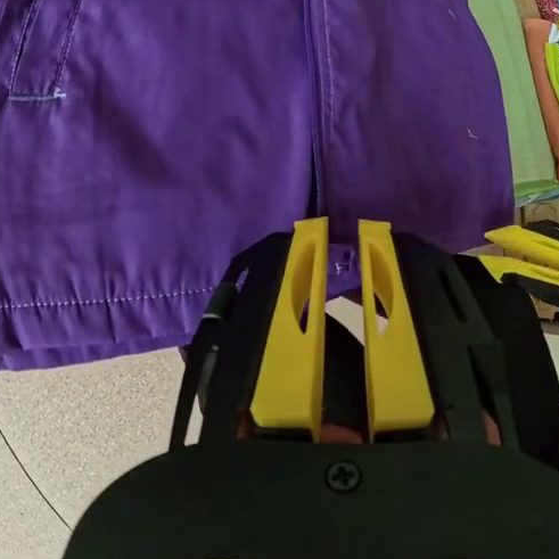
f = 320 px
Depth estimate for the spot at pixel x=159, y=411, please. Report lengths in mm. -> Approximately 991 millimetres
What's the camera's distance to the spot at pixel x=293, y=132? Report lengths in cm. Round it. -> Approximately 23 centimetres
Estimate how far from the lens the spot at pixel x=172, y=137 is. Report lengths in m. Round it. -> Approximately 0.19 metres
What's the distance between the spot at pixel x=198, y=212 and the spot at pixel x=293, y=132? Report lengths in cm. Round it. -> Approximately 10 centimetres
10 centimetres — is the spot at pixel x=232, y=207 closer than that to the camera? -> Nope
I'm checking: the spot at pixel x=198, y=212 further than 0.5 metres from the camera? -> Nope
